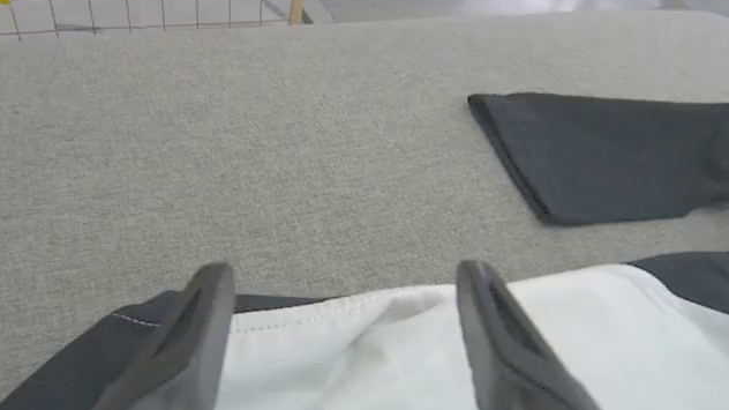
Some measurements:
Please tell me the depth of point column 313, row 61 as seen from the camera. 32.8 cm
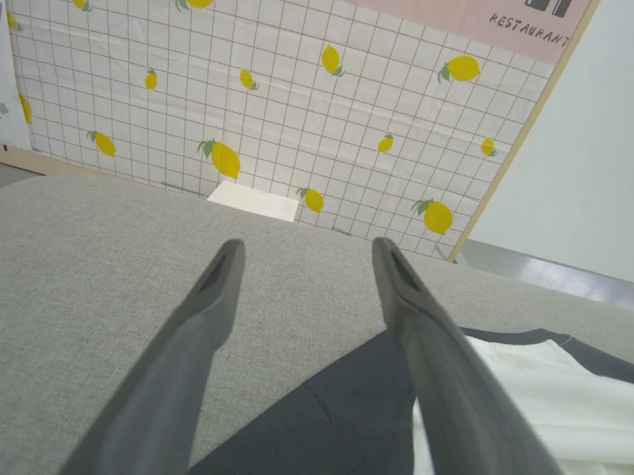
Please tell me the depth of the lemon-patterned wall at column 270, row 99 as seen from the camera. 72.6 cm
